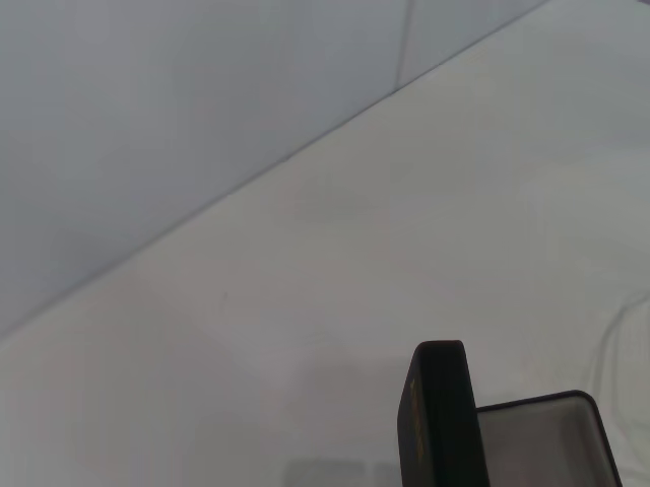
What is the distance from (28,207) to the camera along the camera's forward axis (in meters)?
0.326

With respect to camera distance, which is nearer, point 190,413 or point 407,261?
point 190,413

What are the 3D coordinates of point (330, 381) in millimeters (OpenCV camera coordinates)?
(7, 76, 344)

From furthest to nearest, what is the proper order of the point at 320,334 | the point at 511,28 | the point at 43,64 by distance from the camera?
the point at 511,28 → the point at 320,334 → the point at 43,64

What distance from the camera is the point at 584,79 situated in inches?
23.61

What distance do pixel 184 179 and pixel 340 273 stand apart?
0.119m

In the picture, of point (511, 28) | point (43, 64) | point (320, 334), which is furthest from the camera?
point (511, 28)

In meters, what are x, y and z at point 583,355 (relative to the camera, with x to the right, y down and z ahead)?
(0.156, 0.065, 0.368)

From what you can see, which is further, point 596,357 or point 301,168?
point 301,168

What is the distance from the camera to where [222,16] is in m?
0.351

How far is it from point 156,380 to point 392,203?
0.692 ft

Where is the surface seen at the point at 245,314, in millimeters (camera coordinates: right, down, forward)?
(-44, 41, 374)

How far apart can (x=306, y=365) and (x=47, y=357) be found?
0.470 ft

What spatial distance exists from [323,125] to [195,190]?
0.129 m

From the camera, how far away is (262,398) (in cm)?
33.5

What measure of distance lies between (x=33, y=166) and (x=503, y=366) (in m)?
0.277

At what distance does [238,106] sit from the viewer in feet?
1.321

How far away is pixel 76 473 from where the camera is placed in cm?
30.2

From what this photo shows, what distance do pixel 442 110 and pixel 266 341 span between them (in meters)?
0.289

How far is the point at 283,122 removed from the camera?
44.9 cm

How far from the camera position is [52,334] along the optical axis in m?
0.356

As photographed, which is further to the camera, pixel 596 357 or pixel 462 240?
pixel 462 240

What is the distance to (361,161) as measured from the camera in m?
0.486
